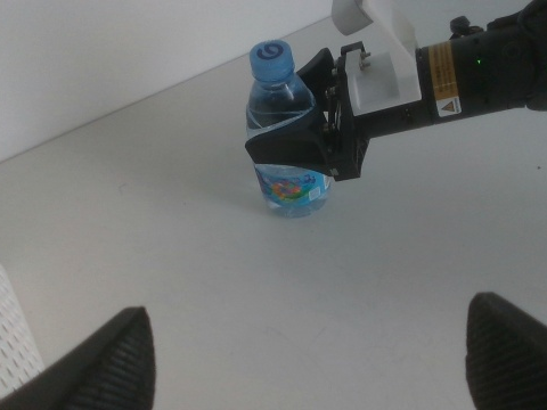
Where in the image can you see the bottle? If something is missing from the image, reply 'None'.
<293, 190>
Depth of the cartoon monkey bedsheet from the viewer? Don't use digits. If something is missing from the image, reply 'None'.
None
